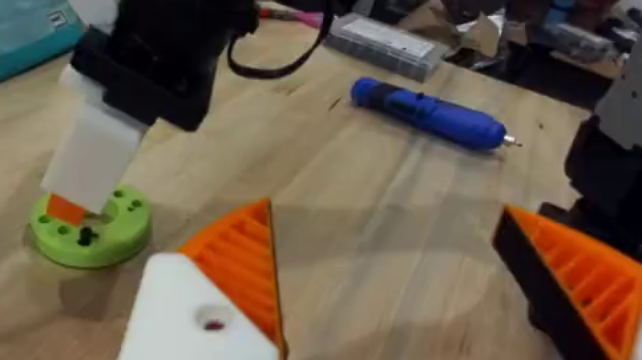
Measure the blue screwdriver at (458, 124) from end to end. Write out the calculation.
Real span ≈ 23.8 cm
Opposite edges: (351, 89), (520, 145)
Span in the image = √((520 − 351)² + (145 − 89)²) = 178 px
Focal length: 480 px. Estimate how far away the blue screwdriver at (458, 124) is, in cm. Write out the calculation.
Depth = focal length × real span / span in the image = 480 × 23.8 / 178 = 64.2 cm
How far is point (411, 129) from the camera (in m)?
0.645
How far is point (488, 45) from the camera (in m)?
1.523
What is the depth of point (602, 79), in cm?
164.4
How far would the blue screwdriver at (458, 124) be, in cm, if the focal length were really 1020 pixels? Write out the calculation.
Depth = focal length × real span / span in the image = 1020 × 23.8 / 178 = 136.4 cm
